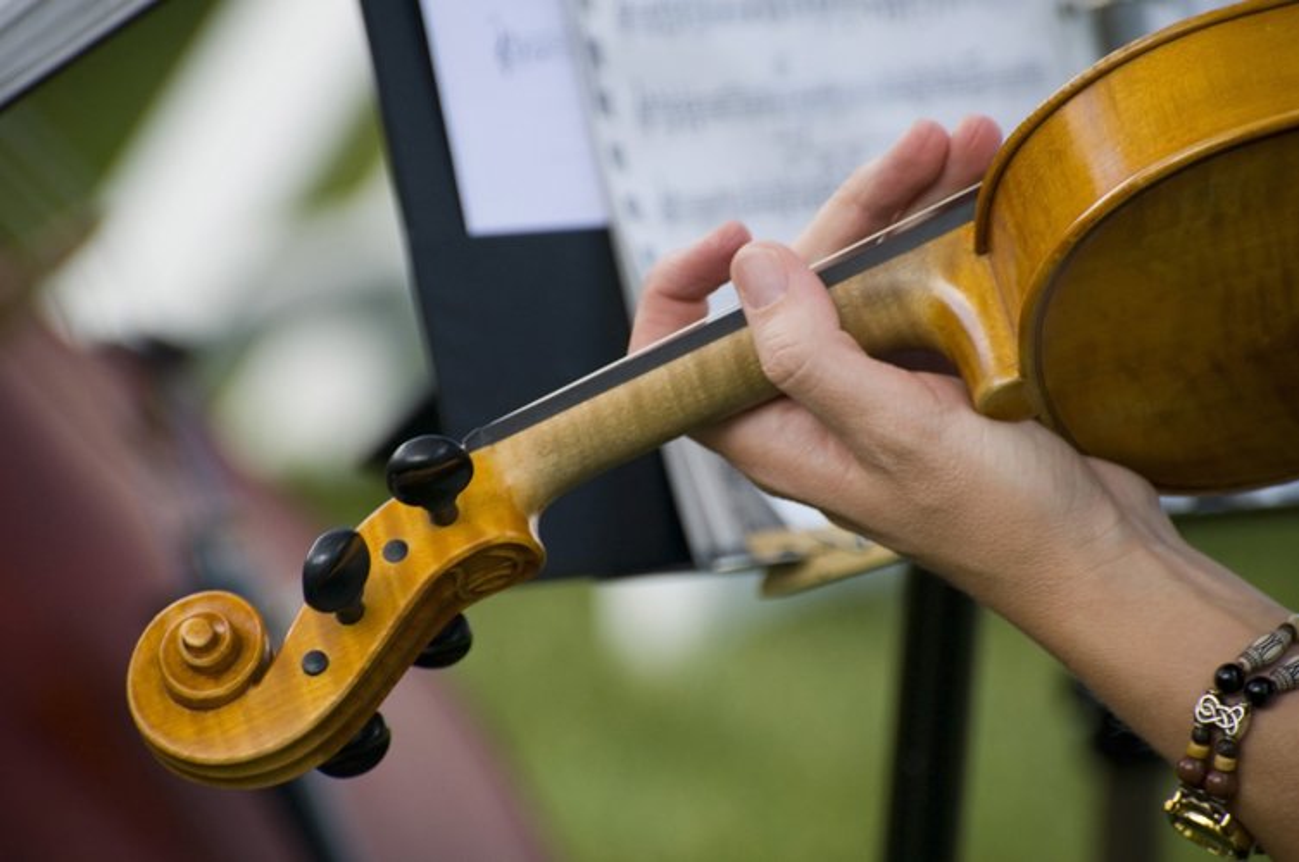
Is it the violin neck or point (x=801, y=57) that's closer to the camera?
The violin neck

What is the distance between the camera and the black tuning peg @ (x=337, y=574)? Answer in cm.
60.9cm

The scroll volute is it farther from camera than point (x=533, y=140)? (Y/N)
N

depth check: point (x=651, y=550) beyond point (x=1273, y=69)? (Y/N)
Y

